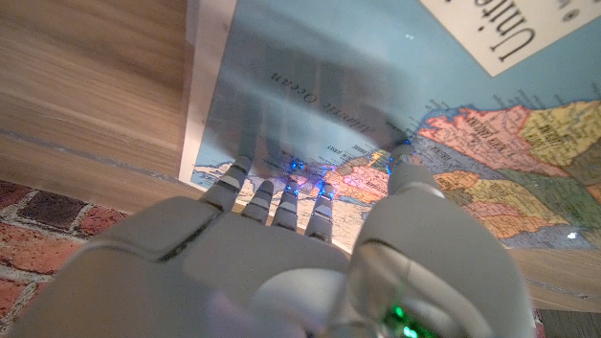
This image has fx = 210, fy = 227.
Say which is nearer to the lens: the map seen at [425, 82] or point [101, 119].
That's the map seen at [425, 82].
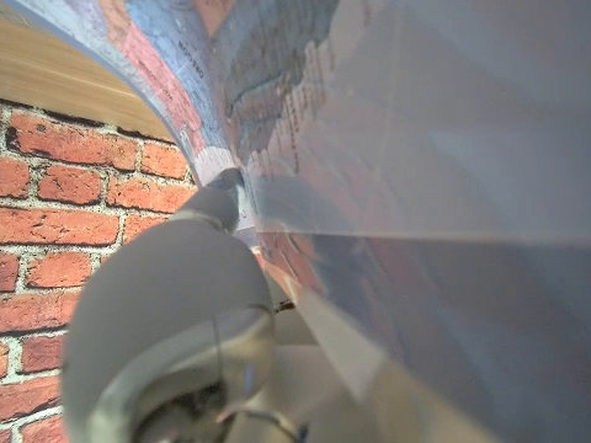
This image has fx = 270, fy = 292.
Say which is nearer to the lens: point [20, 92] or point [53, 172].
That's point [20, 92].
